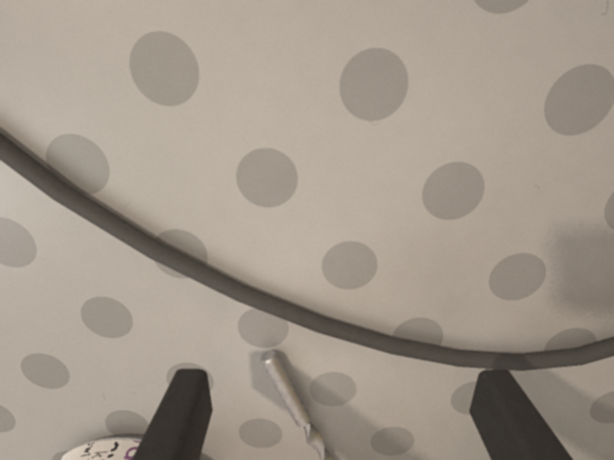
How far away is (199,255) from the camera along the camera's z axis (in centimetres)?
11.9

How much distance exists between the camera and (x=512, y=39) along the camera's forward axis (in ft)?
0.30

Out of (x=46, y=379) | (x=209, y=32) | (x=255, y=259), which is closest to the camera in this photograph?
(x=209, y=32)

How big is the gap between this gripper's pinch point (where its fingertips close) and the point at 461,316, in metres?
0.05

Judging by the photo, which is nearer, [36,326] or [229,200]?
[229,200]

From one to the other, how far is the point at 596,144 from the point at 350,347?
0.314ft

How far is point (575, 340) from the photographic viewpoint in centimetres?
13.1

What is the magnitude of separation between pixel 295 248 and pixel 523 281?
0.242 feet

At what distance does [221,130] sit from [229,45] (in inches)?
0.84

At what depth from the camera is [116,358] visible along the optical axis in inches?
5.41

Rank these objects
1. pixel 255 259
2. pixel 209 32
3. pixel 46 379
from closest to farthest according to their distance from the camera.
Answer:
pixel 209 32 < pixel 255 259 < pixel 46 379

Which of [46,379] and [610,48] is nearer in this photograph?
[610,48]

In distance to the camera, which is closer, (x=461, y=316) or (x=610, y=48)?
(x=610, y=48)

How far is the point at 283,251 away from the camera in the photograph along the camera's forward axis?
0.12m

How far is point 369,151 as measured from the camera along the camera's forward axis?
0.10m

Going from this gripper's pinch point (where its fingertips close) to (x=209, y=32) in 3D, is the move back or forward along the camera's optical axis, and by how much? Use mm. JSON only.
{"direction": "back", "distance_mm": 19}

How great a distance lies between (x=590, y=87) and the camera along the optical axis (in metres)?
0.10

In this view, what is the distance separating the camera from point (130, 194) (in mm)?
111

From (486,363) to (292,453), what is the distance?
8.8 cm

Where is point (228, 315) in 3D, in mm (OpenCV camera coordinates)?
(-27, 29, 128)

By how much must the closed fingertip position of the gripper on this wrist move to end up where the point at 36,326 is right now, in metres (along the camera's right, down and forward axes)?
(-0.104, -0.014, 0.021)

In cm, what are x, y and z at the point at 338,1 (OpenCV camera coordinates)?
(0.7, -5.4, 8.9)

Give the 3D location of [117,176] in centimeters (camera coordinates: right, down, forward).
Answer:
(-5.4, -1.5, 10.8)

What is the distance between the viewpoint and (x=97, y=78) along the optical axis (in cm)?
9.7

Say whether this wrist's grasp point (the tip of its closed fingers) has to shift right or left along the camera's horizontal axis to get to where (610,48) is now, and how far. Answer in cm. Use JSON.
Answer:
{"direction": "right", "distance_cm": 6.4}

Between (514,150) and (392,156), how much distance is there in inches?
1.31

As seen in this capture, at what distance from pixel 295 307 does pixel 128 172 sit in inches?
2.54
